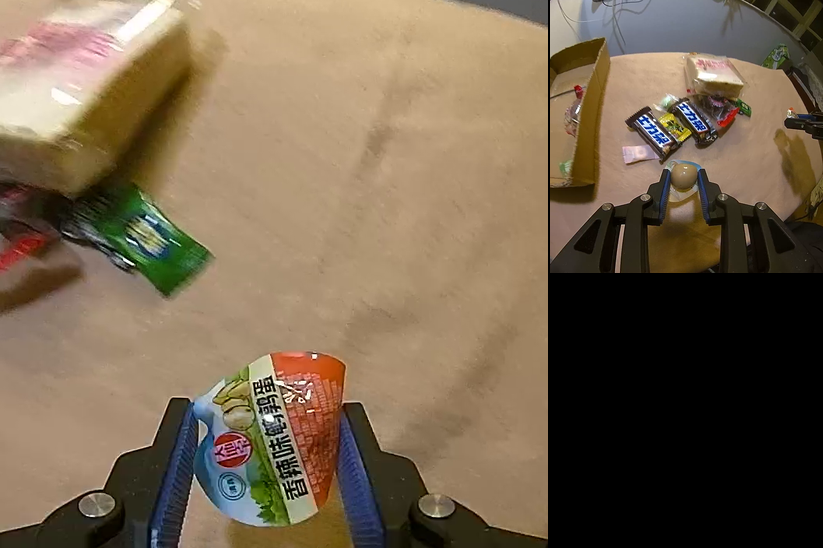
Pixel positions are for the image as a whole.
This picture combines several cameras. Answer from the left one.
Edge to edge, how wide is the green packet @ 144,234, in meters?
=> 0.030
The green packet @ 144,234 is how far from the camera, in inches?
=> 7.4
